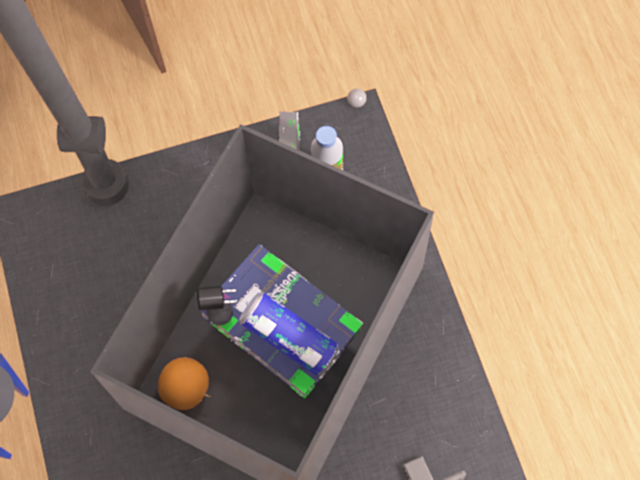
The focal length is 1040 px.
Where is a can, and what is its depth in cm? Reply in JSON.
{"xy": [289, 333], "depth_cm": 138.9}
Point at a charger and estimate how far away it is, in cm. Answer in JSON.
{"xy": [212, 298], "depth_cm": 141.7}
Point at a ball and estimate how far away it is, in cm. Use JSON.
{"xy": [356, 97], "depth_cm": 168.8}
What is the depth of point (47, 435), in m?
1.52
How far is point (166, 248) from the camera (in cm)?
139.0
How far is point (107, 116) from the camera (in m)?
2.63
